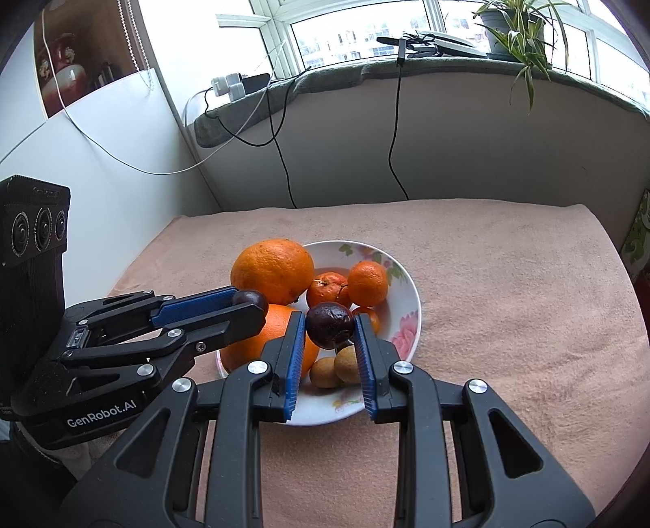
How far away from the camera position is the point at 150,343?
81 mm

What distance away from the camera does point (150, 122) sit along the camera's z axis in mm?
411

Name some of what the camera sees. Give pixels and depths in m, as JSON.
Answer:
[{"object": "flowered white plate", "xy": [405, 284], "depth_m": 0.192}]

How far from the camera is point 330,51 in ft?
2.918

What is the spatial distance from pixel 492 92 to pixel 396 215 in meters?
0.281

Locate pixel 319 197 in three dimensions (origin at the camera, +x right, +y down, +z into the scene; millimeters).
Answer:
(-16, -124, 517)

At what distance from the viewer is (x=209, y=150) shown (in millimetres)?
523

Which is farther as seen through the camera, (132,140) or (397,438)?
(132,140)

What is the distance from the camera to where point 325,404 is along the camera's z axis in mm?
147

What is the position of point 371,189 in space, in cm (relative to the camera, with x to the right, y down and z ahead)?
(8.7, -13.0, 46.6)

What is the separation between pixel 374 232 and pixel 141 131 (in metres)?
0.545

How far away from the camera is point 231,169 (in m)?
0.542

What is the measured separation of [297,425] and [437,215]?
0.271 meters

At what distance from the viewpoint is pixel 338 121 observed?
395mm

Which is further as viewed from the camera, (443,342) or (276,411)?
(443,342)

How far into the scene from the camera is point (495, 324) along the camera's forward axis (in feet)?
0.555

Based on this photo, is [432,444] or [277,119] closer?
[432,444]

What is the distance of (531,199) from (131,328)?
0.597 metres
